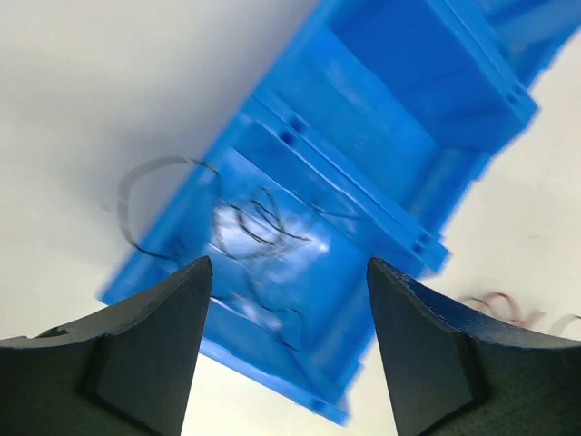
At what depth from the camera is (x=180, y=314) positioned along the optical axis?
0.109 m

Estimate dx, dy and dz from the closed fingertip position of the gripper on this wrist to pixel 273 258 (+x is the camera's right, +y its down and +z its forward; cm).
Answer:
(-1.7, 1.7, 20.2)

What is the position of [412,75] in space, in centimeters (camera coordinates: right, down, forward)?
(11.3, -14.0, 33.5)

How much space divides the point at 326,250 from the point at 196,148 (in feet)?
0.531

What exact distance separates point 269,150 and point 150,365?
7.82 inches

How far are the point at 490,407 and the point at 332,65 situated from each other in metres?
0.345

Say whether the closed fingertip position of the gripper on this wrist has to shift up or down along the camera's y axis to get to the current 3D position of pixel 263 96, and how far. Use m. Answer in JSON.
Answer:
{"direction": "up", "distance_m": 0.096}

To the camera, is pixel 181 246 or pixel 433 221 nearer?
pixel 181 246

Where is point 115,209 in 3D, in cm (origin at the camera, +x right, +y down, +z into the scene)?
(-15.0, -1.2, 30.0)

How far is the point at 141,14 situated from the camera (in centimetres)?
29.1

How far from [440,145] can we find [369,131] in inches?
3.61

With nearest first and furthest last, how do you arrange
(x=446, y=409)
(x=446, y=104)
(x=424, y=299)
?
(x=446, y=409) < (x=424, y=299) < (x=446, y=104)

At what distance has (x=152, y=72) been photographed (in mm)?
299

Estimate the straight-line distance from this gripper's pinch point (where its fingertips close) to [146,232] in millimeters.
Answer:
101

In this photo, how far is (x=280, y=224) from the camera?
34.9 cm

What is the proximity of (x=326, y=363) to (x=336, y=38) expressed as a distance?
319mm

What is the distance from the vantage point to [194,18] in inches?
12.04

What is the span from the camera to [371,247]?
33.9 cm

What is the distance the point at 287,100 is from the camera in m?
0.338

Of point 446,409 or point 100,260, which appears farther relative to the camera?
point 100,260

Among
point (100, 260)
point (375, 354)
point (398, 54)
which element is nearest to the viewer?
point (100, 260)

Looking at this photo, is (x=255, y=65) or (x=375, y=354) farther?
(x=375, y=354)

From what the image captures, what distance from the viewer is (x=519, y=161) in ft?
1.503

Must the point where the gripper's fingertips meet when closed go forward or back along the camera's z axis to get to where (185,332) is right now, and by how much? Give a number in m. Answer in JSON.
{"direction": "back", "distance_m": 0.035}

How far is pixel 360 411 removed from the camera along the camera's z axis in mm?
413

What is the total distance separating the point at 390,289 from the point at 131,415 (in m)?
0.080

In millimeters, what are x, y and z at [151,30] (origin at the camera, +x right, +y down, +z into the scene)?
(-119, -162, 295)
